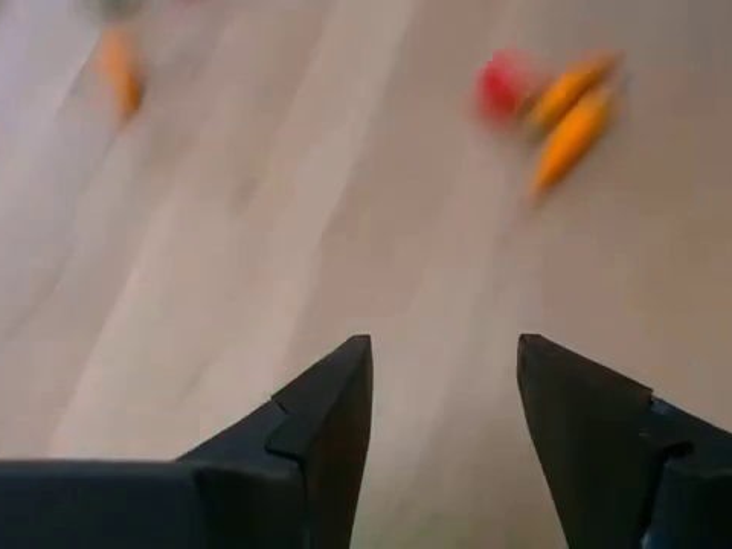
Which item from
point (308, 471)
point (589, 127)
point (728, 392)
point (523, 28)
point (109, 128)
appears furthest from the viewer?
point (109, 128)

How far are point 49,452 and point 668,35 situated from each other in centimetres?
35.5

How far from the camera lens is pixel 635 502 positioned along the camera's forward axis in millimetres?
60

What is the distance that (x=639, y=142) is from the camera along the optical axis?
8.79 inches

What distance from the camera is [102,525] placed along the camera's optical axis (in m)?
0.038

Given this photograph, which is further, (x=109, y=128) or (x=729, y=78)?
(x=109, y=128)

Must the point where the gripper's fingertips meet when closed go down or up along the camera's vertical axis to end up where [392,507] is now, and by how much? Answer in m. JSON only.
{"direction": "down", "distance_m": 0.071}

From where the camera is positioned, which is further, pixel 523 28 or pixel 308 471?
pixel 523 28

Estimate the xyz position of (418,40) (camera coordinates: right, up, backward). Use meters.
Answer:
(0.029, 0.127, -0.267)

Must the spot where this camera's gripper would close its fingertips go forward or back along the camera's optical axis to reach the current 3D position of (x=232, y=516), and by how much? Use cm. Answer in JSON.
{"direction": "back", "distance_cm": 6.6}

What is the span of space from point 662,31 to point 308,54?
0.610 feet

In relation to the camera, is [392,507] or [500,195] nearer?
[392,507]

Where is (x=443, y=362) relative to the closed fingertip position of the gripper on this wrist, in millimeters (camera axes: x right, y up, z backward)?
(15, -17, -99)

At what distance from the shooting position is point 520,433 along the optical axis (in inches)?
7.55

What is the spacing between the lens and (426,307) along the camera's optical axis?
216 mm

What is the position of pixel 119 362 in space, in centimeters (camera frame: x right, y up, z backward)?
(-11.3, -4.1, -23.5)

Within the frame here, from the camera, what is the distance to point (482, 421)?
196 millimetres

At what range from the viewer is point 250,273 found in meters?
0.238

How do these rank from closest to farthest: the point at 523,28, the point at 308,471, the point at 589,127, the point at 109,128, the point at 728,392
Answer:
1. the point at 308,471
2. the point at 728,392
3. the point at 589,127
4. the point at 523,28
5. the point at 109,128

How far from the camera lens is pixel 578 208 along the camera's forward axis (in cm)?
21.8

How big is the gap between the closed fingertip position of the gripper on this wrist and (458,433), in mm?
100

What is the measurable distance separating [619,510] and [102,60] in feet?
1.139

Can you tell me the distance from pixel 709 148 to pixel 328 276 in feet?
0.607

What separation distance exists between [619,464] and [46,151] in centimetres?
32.3

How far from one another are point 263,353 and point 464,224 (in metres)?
0.108

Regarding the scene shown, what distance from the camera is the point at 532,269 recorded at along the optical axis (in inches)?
8.39

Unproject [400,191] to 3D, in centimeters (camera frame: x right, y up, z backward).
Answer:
(1.7, 4.0, -23.8)
